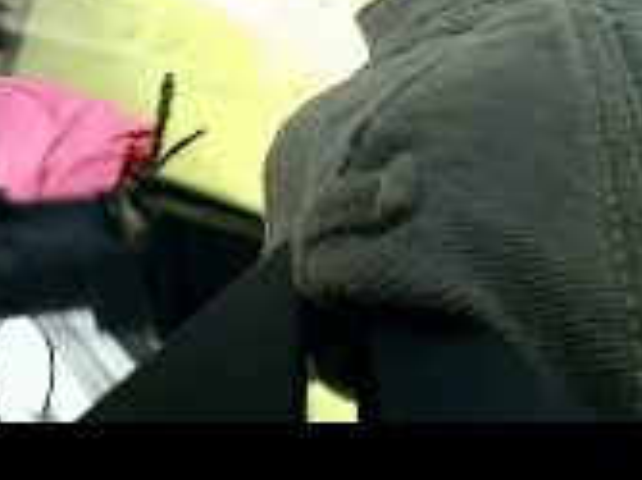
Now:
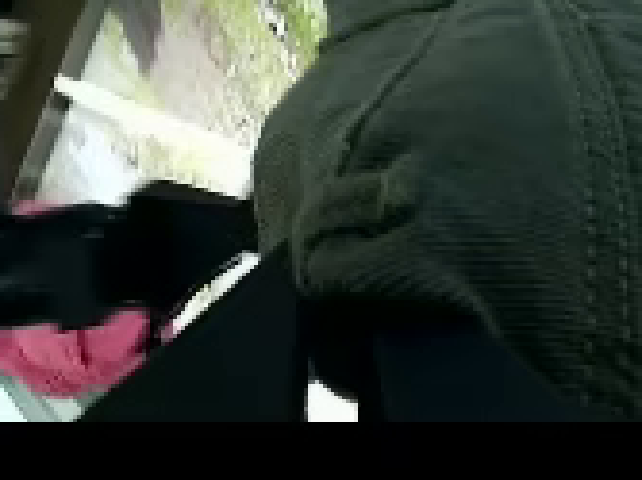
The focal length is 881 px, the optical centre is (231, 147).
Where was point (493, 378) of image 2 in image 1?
on the gripper
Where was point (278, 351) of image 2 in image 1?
on the gripper
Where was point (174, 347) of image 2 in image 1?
on the gripper
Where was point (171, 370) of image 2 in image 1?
on the gripper
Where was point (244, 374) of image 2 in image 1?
on the gripper
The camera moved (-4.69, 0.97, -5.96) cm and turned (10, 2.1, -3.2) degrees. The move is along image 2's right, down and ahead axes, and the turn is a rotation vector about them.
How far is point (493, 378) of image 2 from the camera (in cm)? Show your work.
In image 1: it moves with the camera, so can't triangulate
Estimated depth ~ 10.8 cm
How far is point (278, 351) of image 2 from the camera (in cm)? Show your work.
In image 1: it moves with the camera, so can't triangulate
Estimated depth ~ 11.7 cm
